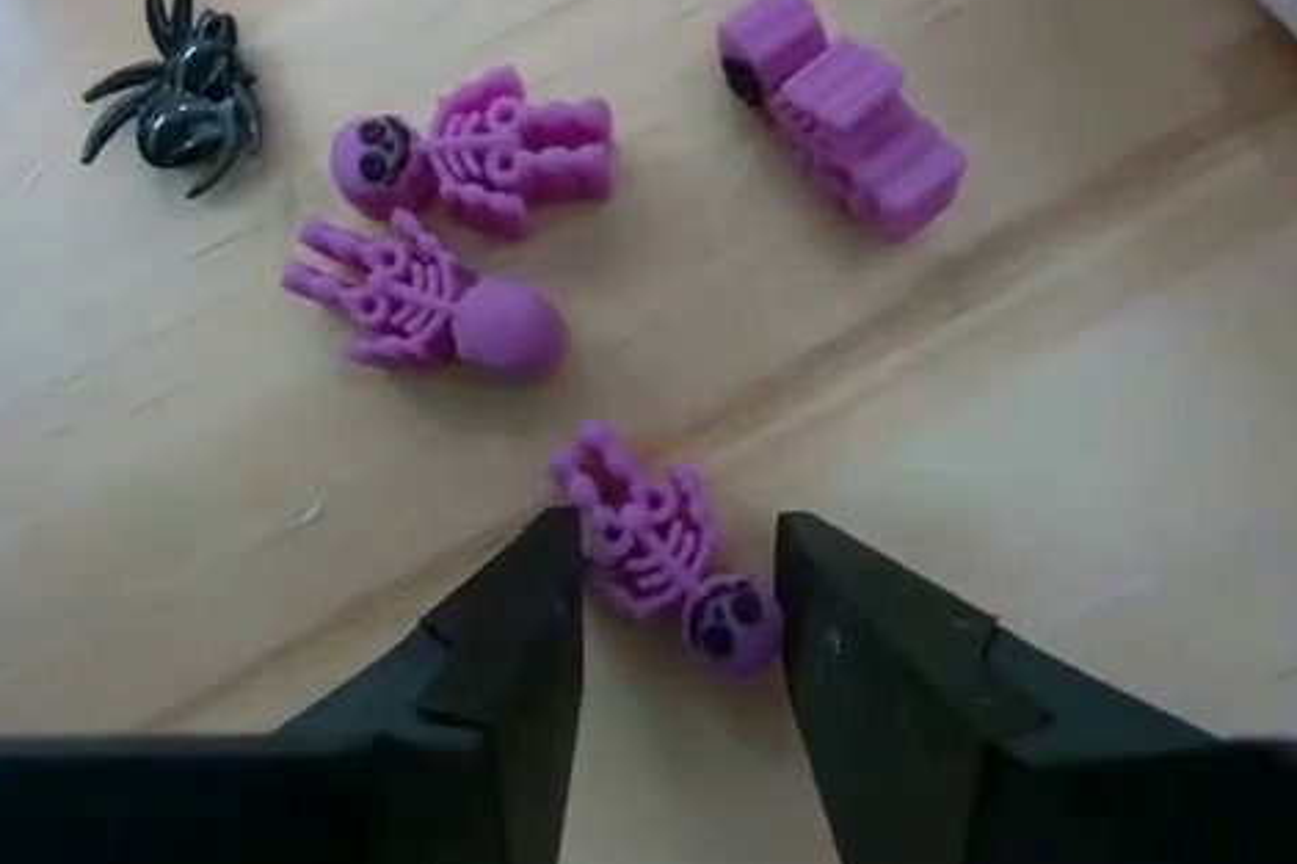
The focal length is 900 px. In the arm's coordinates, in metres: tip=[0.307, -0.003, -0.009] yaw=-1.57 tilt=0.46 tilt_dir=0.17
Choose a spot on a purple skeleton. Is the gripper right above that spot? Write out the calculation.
Purple skeleton: pixel (649, 531)
Where the gripper would land: (683, 550)
Gap right in the picture ~ -0.004 m
Gap up in the picture ~ 0.002 m
Picture right, in the arm's axes = (cos(yaw), sin(yaw)) = (cos(-1.57), sin(-1.57)) = (0.001, -1.000)
Picture up, in the arm's axes = (-sin(yaw), cos(yaw)) = (1.000, 0.001)
Move = gap right * picture right + gap up * picture up = -0.004 * (0.001, -1.000) + 0.002 * (1.000, 0.001) = (0.002, 0.004) m
Target = tip + move = (0.307, -0.003) + (0.002, 0.004) = (0.309, 0.001) m
Distance to move = sqrt(0.002**2 + 0.004**2) = 0.004 m
Lined up (within 0.02 m)? 0.004 < 0.02, so yes
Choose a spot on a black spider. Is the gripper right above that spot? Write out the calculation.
Black spider: pixel (180, 95)
Where the gripper would land: (683, 550)
Gap right in the picture ~ -0.067 m
Gap up in the picture ~ 0.060 m
Picture right, in the arm's axes = (cos(yaw), sin(yaw)) = (cos(-1.57), sin(-1.57)) = (0.001, -1.000)
Picture up, in the arm's axes = (-sin(yaw), cos(yaw)) = (1.000, 0.001)
Move = gap right * picture right + gap up * picture up = -0.067 * (0.001, -1.000) + 0.060 * (1.000, 0.001) = (0.060, 0.067) m
Target = tip + move = (0.307, -0.003) + (0.060, 0.067) = (0.367, 0.064) m
Distance to move = sqrt(0.060**2 + 0.067**2) = 0.090 m
Lined up (within 0.02 m)? 0.090 >= 0.02, so no
